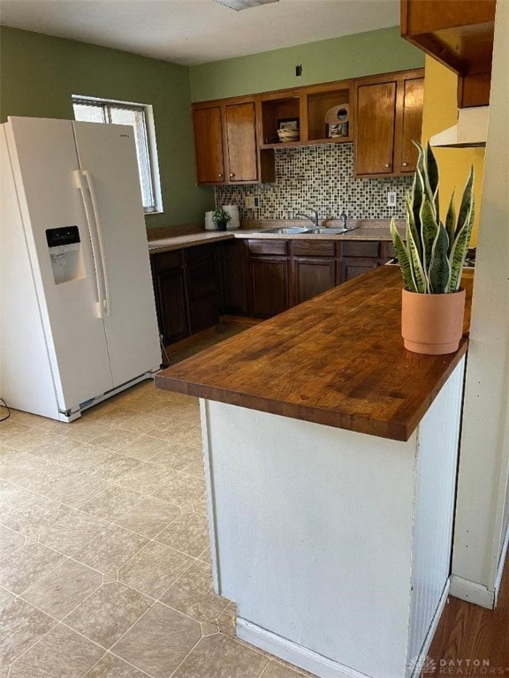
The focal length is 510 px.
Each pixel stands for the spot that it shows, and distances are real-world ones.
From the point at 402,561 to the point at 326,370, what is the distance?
0.48m

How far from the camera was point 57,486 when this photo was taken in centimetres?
248

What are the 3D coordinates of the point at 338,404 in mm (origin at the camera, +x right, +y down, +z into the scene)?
(173, 136, 1050)

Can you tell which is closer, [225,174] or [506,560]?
[506,560]

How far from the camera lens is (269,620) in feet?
4.89

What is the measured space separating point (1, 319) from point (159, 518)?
1.79 meters

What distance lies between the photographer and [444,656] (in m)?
1.49

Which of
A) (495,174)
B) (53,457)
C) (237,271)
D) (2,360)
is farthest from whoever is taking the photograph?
(237,271)

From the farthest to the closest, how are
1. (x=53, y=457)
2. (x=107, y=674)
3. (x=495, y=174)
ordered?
(x=53, y=457) → (x=107, y=674) → (x=495, y=174)

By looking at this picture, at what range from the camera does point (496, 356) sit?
1.42 m

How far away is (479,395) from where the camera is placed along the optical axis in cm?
148

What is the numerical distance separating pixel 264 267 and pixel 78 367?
211 centimetres

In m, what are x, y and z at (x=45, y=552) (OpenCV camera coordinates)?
(-0.83, 0.85, 2.02)

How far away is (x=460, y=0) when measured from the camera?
4.10 ft

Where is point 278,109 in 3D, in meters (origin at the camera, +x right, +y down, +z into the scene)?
(0.23, -2.16, 4.78)

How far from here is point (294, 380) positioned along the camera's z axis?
1.18 metres

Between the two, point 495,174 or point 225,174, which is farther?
point 225,174

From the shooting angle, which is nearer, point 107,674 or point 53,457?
point 107,674

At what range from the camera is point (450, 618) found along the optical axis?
1.61 metres

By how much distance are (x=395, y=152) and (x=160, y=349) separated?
8.09 feet

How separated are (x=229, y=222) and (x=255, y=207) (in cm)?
31

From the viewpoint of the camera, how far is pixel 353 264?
4.20 m

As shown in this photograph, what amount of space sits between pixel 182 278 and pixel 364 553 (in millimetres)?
3322
